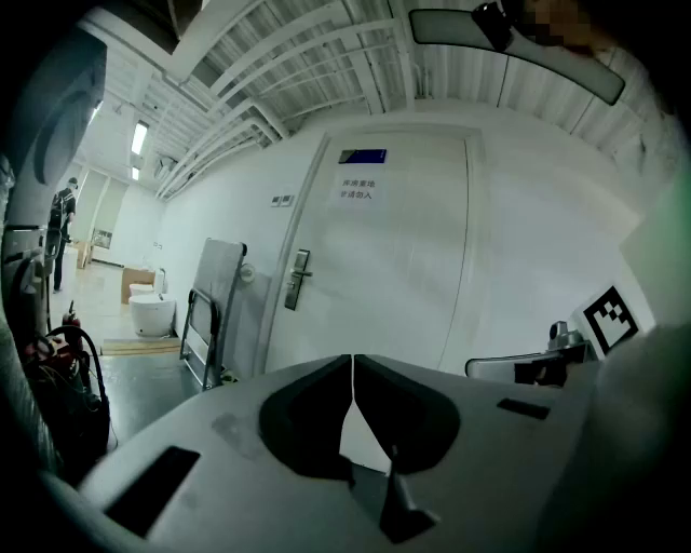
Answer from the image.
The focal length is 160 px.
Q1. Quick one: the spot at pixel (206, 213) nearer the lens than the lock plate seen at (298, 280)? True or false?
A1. False.

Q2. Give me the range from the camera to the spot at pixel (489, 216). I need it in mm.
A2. 594 mm.

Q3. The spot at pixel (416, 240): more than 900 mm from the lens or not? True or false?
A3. False.

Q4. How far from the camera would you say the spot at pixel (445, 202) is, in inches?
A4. 26.4 in.

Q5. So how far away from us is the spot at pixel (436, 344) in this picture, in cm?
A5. 60.2 cm.

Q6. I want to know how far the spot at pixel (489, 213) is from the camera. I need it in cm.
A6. 59.5 cm.

